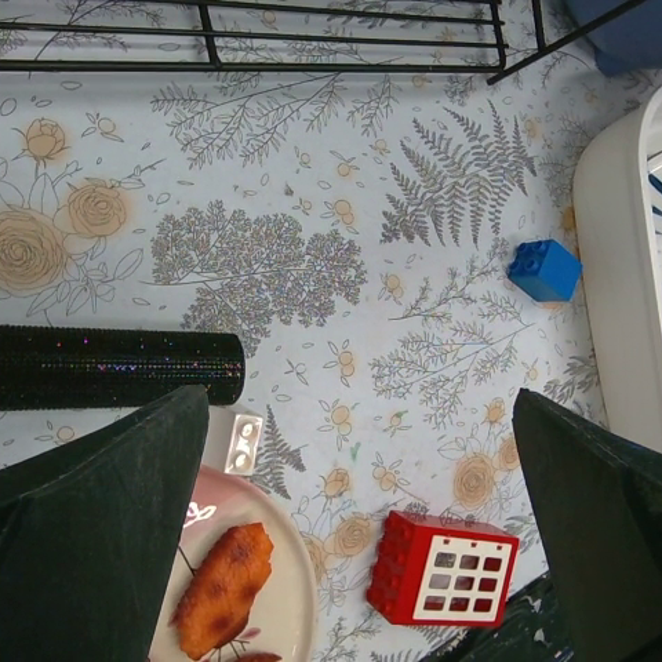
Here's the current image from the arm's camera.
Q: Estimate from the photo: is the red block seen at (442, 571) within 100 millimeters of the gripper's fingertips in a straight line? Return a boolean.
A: false
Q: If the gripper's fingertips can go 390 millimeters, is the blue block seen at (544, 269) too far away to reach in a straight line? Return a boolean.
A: false
